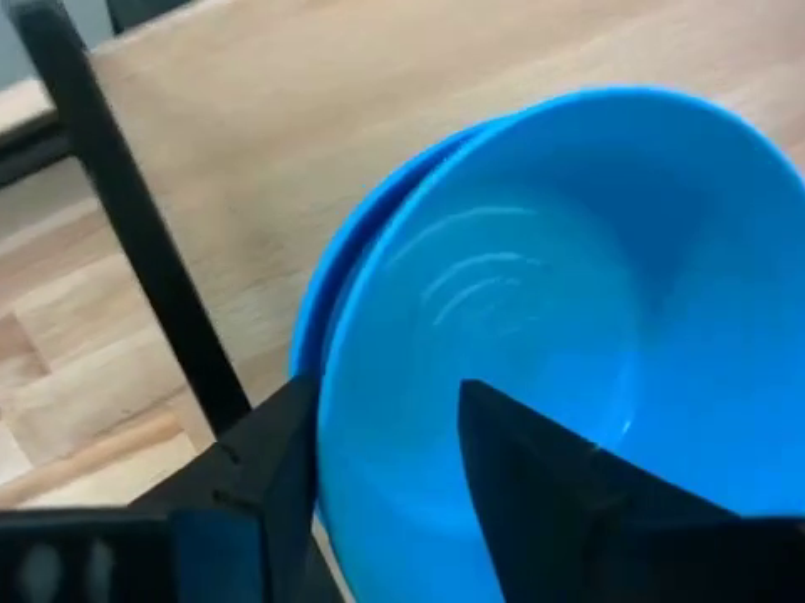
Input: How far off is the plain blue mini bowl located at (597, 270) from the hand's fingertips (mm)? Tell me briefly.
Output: The fingertips are 72 millimetres from the plain blue mini bowl located at (597, 270).
